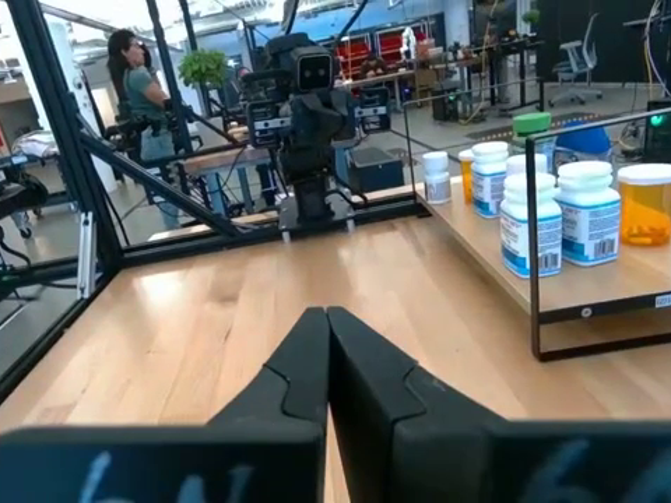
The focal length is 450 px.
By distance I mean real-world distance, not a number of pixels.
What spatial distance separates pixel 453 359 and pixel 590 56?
17.402ft

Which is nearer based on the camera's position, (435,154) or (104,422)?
(104,422)

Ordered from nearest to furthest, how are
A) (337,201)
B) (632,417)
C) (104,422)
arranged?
1. (632,417)
2. (104,422)
3. (337,201)

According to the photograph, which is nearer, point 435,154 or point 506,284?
point 506,284

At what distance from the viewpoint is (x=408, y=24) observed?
15.280ft

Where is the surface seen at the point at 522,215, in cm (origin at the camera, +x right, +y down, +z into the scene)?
(16.0, -3.1, 40.6)

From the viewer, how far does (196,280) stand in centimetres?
64.8

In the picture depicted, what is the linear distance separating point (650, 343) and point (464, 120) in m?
4.867

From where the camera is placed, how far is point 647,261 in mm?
409

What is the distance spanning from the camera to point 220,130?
2313 millimetres

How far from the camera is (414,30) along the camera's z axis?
4681 millimetres

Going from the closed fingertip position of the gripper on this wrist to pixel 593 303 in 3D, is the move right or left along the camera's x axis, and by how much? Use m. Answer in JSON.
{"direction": "right", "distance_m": 0.199}

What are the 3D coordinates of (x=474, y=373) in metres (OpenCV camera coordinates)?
(0.110, 0.098, 0.373)

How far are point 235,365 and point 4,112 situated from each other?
460.8 centimetres

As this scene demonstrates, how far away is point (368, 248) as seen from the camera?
660 millimetres

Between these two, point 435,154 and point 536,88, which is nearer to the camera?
point 435,154

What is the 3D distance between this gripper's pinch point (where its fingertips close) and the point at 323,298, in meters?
0.428

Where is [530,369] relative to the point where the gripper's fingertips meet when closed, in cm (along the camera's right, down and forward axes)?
(15.2, 7.4, 25.9)

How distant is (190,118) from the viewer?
7.675ft

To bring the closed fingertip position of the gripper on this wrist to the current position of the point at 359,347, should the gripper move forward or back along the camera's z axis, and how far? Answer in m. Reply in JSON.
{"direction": "back", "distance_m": 0.023}

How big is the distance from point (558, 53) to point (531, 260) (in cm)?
525.9

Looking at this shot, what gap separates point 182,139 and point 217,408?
2213 millimetres

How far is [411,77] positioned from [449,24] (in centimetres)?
60.9

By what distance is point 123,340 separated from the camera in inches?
19.99

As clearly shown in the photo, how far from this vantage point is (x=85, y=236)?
0.706m

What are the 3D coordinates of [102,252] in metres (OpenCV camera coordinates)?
(-0.409, 0.001, 0.755)

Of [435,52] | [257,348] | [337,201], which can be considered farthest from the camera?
[435,52]
